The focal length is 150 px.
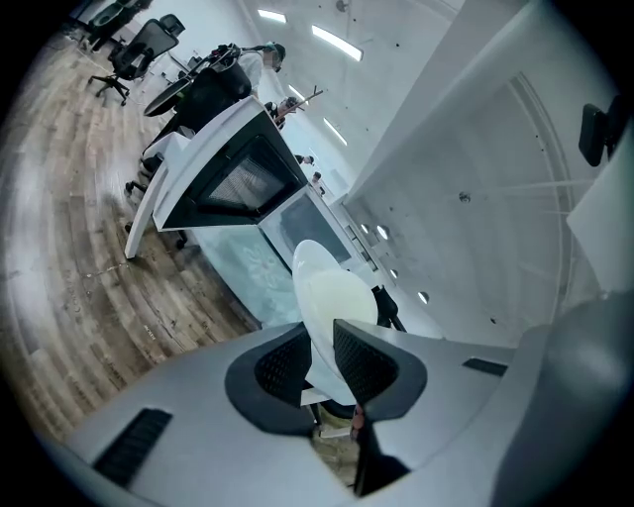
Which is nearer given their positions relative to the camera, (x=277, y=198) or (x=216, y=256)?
(x=216, y=256)

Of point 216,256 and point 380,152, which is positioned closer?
point 216,256

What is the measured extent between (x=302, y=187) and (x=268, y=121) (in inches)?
13.42

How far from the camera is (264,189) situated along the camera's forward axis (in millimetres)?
364

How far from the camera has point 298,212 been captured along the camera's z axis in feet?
1.70

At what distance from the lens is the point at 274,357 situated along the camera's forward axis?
6.9 cm

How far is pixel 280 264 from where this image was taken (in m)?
0.54

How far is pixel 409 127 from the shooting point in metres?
1.12

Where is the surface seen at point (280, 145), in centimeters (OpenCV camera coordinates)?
(-6.5, -18.2, 22.3)

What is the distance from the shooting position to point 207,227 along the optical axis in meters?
0.29

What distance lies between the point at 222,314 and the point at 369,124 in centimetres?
483.3

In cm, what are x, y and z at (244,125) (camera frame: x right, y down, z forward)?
(-9.0, -15.2, 13.9)

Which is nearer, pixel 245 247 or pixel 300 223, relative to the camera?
pixel 245 247

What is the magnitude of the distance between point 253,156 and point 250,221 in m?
0.28

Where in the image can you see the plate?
[330,290]

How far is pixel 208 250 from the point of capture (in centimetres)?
37.2

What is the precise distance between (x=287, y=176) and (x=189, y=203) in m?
0.25

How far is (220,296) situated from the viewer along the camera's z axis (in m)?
1.03
